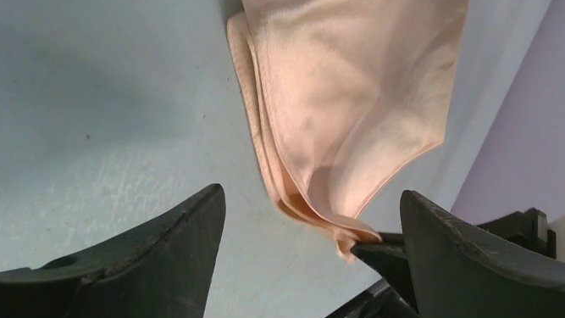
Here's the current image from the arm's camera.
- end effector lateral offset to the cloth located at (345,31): Right: 0.019m.
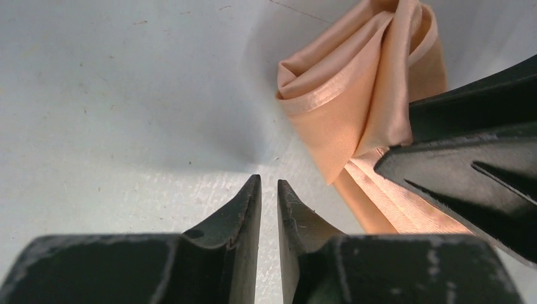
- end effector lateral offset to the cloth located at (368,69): Right: 0.046m.
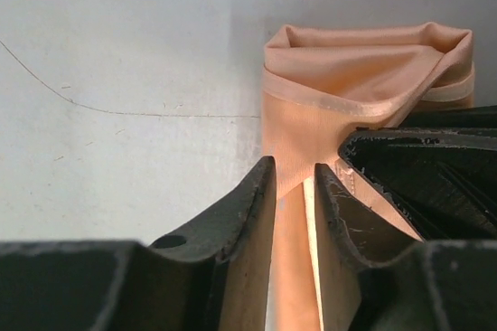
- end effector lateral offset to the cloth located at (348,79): Right: 0.021m.
